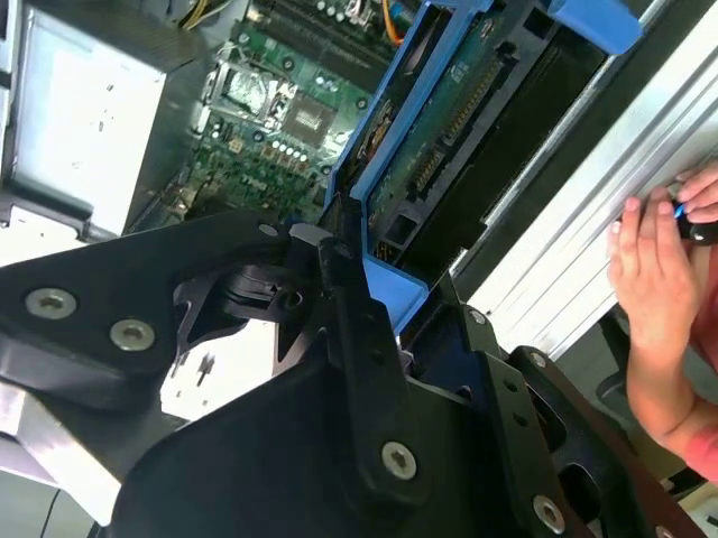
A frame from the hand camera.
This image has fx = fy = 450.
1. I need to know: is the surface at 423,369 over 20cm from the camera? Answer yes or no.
no
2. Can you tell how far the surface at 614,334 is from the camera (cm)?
96.9cm
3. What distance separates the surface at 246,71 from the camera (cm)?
39.2cm
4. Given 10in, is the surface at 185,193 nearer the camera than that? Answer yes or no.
no
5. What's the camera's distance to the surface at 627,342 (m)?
0.944m
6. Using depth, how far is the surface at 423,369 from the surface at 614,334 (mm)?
1010mm
